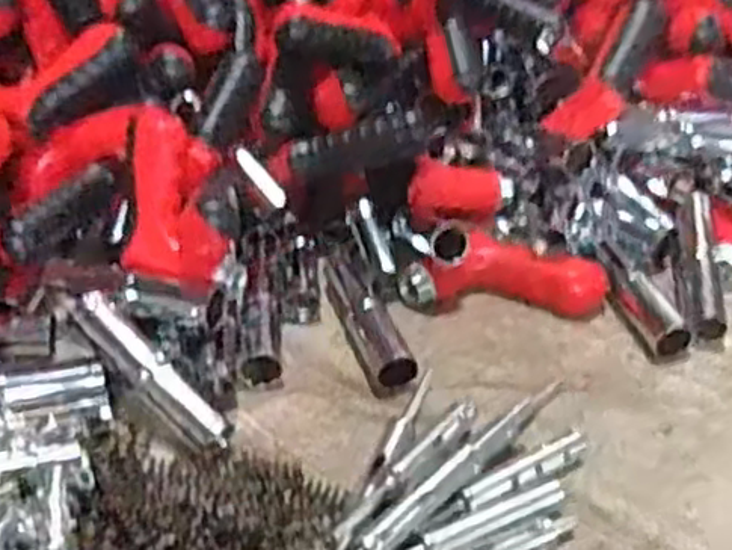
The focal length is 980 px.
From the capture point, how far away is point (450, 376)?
2.140 ft

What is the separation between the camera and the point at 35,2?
74.9cm

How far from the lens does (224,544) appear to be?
19.92 inches

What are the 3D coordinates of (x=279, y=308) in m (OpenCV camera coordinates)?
(-0.060, 0.024, 0.679)

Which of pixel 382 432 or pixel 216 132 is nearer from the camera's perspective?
pixel 382 432

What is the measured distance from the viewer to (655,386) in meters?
0.64

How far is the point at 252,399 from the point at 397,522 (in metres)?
0.15

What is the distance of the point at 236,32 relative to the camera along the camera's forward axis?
2.616 feet

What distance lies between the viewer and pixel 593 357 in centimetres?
66.1

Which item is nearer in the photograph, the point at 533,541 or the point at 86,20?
the point at 533,541

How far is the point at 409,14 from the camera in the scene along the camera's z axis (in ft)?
2.64

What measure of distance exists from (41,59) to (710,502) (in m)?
0.58

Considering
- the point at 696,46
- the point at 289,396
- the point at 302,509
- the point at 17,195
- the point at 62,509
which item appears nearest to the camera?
the point at 62,509

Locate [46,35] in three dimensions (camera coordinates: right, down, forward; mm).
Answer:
(-248, -186, 760)

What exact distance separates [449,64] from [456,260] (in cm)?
17.9

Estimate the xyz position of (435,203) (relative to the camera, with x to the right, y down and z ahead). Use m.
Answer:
(0.051, -0.053, 0.725)

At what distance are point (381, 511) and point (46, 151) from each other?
0.37 metres

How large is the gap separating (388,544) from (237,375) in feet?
0.55

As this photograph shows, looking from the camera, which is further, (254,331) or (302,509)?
(254,331)

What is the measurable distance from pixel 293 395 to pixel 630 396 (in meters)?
0.22

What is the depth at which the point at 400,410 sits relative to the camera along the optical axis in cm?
60.9

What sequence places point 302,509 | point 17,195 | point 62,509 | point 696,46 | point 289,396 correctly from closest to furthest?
1. point 62,509
2. point 302,509
3. point 289,396
4. point 17,195
5. point 696,46

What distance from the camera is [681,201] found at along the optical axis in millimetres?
758
